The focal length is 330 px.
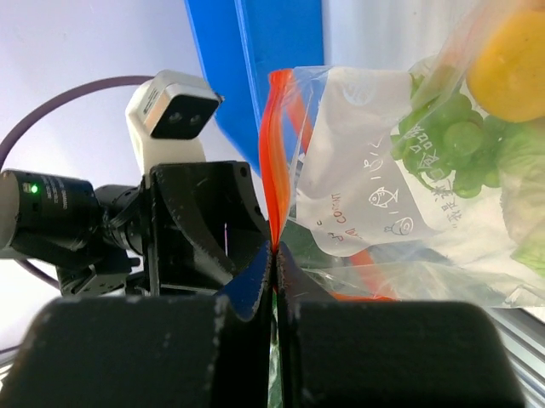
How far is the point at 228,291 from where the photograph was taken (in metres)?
0.091

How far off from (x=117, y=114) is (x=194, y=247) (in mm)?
599

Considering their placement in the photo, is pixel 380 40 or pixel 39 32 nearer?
pixel 380 40

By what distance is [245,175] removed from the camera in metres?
0.278

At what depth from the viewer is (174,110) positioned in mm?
222

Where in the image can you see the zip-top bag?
(366, 195)

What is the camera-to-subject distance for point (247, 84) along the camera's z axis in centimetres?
71.0

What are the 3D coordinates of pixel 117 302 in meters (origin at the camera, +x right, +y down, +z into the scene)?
(-0.017, 0.010, 0.036)

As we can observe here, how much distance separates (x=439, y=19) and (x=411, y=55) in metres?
0.046

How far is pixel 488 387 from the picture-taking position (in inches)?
1.17

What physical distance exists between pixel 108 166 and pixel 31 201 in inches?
21.52

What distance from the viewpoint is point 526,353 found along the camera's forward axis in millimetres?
341

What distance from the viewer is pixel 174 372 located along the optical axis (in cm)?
3.1

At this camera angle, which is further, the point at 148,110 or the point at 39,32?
the point at 39,32

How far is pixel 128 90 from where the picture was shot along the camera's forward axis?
68.3 cm

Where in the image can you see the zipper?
[278,153]

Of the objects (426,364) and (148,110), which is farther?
(148,110)

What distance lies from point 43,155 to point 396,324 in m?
0.815

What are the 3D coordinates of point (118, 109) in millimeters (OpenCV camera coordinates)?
(-330, -204, 691)
